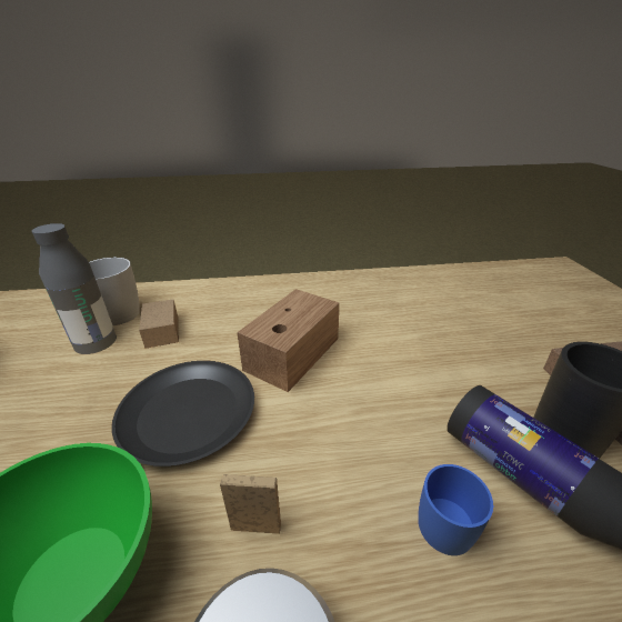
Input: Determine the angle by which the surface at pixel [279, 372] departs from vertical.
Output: 0 deg
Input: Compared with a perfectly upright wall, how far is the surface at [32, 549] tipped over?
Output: 38 deg
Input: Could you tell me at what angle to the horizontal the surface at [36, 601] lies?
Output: 0 deg
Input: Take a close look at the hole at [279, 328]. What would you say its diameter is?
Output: 16 millimeters
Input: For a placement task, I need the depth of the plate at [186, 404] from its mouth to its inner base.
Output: 10 millimeters
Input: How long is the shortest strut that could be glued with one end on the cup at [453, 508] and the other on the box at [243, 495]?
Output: 102 millimeters
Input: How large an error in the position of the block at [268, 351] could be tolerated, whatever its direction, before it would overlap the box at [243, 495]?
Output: 137 millimeters
